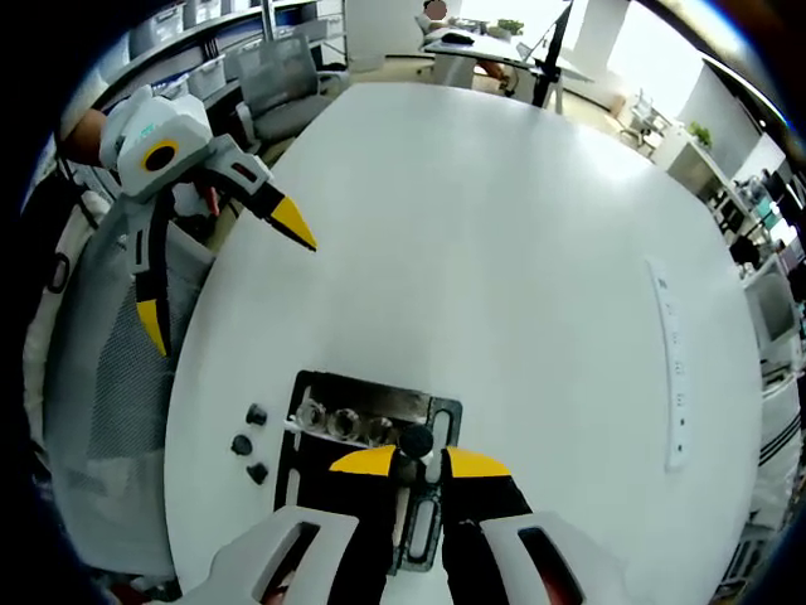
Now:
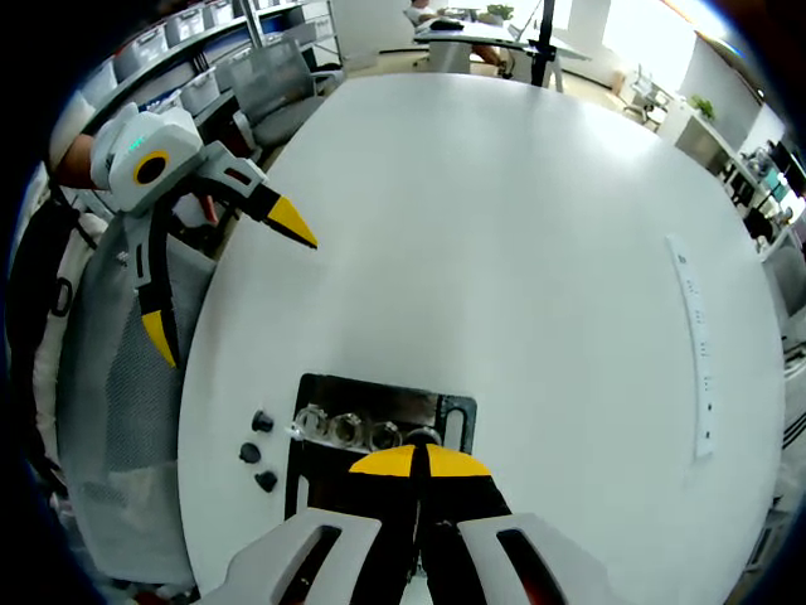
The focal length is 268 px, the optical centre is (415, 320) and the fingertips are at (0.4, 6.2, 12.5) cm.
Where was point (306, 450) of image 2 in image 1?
[302, 443]
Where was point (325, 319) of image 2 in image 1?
[320, 319]
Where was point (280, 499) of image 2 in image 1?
[270, 492]
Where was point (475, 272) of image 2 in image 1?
[465, 283]
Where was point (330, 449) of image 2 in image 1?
[329, 442]
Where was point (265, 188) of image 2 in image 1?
[270, 187]
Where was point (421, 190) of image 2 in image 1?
[418, 201]
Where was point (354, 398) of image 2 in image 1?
[348, 396]
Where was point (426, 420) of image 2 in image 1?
[418, 418]
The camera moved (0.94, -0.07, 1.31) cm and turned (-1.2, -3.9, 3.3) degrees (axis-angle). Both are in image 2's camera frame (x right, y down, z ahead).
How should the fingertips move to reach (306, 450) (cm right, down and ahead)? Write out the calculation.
Match in image 1: (302, 443)
Lens distortion: large, but it mostly cancels out here
With the camera's turn undone = (302, 443) rotated by (1.2, 3.9, -3.3) degrees = (331, 439)
Shift in x = 331 - 306 = 25 px
Pixels from centre = 331 - 415 = -84 px
Depth = (focal length × move right - pixels from centre × move ahead) / shift = (268 × 0.94 - (-84) × 1.31) / 25 = (251.92 - (-110.04)) / 25 = 361.96 / 25 = 14.5 cm
Right of the camera ≈ -6.9 cm
Down from the camera ≈ 8.2 cm
From the fingertips = (right, down, depth) - fingertips = (-6.9, 8.2, 14.5) - (0.4, 6.2, 12.5) = (-7.3, 2.0, 2.0) cm
If I closed now, would that point be between the fingertips? no
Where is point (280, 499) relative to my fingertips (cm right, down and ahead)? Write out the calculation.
Match in image 1: (270, 492)
Lens distortion: large, but it mostly cancels out here
With the camera's turn undone = (270, 492) rotated by (1.2, 3.9, -3.3) degrees = (304, 486)
Shift in x = 304 - 280 = 24 px
Pixels from centre = 304 - 415 = -111 px
Depth = (focal length × move right - pixels from centre × move ahead) / shift = (268 × 0.94 - (-111) × 1.31) / 24 = (251.92 - (-145.41)) / 24 = 397.33 / 24 = 16.6 cm
Right of the camera ≈ -11.3 cm
Down from the camera ≈ 14.9 cm
From the fingertips = (right, down, depth) - fingertips = (-11.3, 14.9, 16.6) - (0.4, 6.2, 12.5) = (-11.7, 8.7, 4.1) cm
If I closed now, would that point be between the fingertips? no
